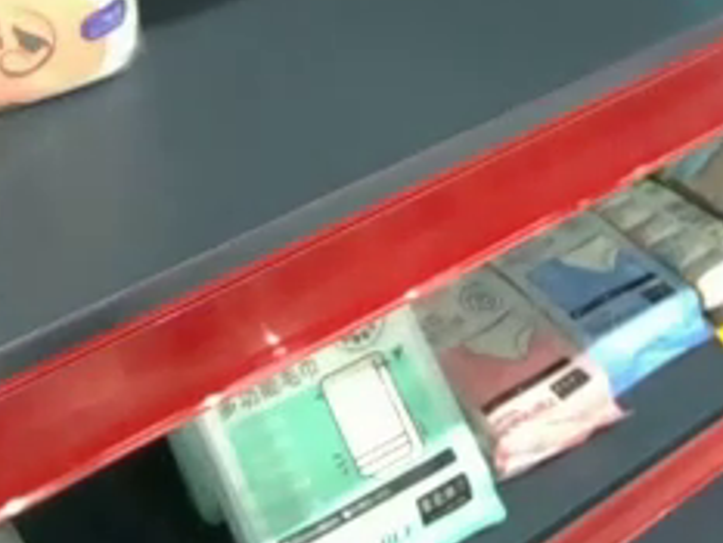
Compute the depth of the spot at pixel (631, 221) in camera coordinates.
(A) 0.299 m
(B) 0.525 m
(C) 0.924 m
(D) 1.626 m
C
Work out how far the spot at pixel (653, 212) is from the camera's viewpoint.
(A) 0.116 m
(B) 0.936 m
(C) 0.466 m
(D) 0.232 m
B
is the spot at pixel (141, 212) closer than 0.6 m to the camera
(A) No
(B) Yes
B
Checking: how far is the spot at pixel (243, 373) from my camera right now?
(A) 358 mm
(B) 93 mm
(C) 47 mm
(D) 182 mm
A
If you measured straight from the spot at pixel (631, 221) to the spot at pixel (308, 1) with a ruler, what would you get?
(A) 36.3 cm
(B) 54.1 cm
B
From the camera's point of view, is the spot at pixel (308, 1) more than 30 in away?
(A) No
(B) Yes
A
